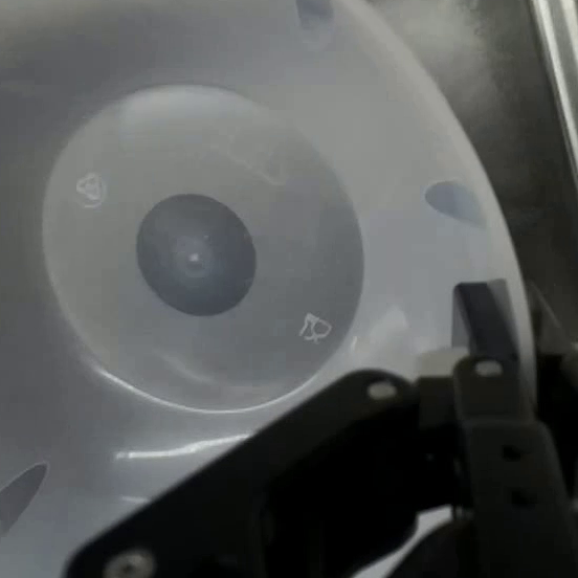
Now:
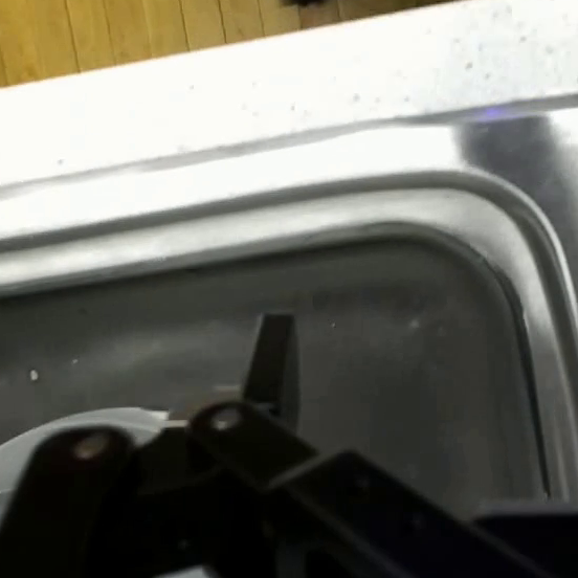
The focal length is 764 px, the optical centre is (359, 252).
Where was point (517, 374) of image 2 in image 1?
out of view
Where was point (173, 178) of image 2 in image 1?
out of view
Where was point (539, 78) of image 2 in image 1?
out of view
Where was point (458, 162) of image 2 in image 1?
out of view
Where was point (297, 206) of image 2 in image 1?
out of view
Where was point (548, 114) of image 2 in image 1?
out of view
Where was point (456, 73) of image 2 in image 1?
out of view
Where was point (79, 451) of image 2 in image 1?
on the gripper
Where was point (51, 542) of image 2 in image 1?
on the gripper
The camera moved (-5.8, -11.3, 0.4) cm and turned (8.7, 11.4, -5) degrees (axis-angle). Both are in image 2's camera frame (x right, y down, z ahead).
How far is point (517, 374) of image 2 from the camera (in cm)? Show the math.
Same point in image 1: out of view, so can't triangulate
Depth by eye ≈ 31.0 cm
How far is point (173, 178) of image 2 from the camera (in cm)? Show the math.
Same point in image 1: out of view, so can't triangulate
Depth by eye ≈ 30.6 cm
